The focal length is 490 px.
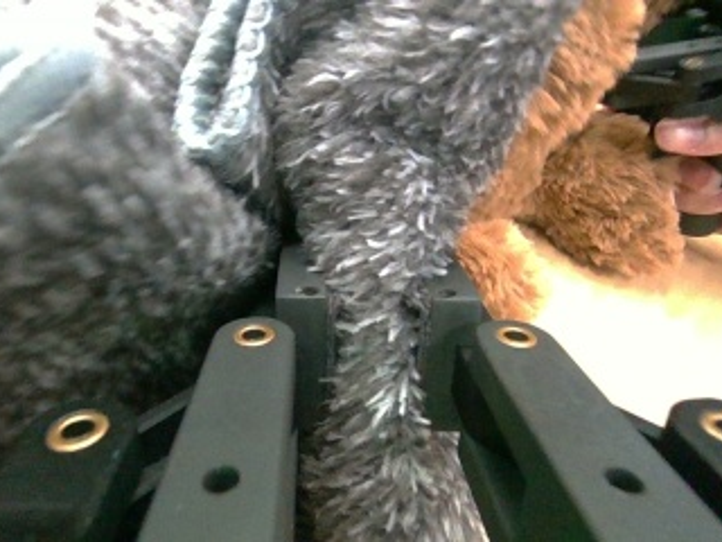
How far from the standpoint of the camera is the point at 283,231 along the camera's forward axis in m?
0.10

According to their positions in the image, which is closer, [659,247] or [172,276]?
[172,276]

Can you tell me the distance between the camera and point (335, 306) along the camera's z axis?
0.09m

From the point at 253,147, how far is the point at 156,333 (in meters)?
0.04

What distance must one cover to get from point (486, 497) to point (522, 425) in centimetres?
1.6

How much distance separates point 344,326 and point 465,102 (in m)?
0.04

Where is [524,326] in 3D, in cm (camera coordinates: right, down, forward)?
(2.6, 0.9, 8.1)

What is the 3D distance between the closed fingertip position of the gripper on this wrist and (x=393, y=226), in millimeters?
21

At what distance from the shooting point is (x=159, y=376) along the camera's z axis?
0.10m

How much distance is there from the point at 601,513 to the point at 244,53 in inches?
3.39

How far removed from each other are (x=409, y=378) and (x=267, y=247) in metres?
0.04

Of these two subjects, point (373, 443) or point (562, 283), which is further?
point (562, 283)

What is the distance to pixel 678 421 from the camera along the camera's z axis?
6.3 cm

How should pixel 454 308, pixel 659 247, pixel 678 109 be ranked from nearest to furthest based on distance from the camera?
pixel 454 308, pixel 678 109, pixel 659 247

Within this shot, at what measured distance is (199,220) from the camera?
0.299ft

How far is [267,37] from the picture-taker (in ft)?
0.29

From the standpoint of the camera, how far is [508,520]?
6.5 centimetres

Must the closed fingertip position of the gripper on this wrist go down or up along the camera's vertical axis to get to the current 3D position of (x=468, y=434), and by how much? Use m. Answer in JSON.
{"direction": "down", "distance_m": 0.031}

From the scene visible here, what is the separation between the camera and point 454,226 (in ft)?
0.31

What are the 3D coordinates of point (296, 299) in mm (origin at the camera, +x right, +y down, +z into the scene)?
(-11, 5, 83)

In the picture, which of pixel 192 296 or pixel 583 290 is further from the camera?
pixel 583 290

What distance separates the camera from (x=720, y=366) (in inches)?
9.10

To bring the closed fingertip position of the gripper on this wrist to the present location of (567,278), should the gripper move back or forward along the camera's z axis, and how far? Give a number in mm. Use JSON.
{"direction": "forward", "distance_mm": 141}

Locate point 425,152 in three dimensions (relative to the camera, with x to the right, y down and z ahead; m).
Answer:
(0.012, -0.022, 0.092)

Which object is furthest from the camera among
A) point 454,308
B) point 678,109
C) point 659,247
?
point 659,247

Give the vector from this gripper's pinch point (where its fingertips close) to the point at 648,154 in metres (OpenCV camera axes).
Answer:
(0.131, -0.047, 0.119)
